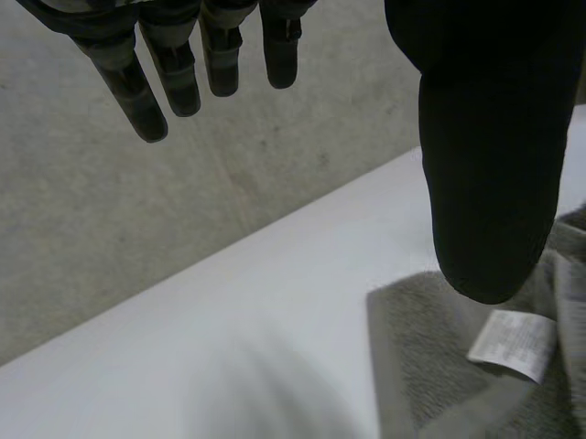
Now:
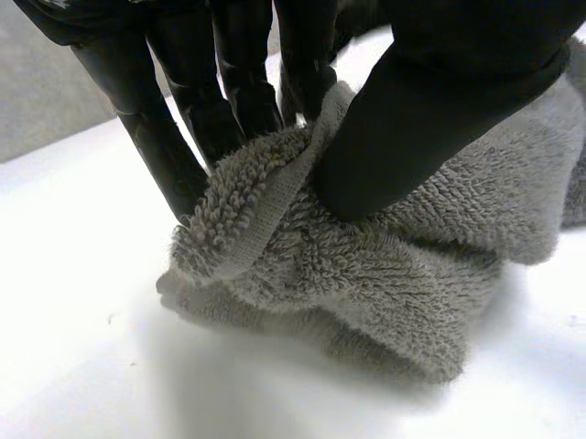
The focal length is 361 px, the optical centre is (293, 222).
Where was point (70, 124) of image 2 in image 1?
[213, 244]
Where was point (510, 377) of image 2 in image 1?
out of view
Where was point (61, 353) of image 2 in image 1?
out of view
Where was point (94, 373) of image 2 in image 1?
out of view
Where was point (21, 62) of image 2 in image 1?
[180, 195]
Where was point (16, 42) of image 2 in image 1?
[179, 179]
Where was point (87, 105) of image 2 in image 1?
[227, 225]
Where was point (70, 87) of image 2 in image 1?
[215, 211]
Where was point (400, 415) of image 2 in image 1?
out of view
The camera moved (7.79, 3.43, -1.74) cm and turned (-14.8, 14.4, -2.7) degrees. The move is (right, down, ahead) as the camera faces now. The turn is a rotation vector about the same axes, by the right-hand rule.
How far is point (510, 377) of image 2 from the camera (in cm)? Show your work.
Match in image 1: out of view, so can't triangulate
Depth: about 17.6 cm
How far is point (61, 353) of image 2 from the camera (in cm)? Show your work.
Match in image 1: out of view, so can't triangulate
Depth: about 22.9 cm
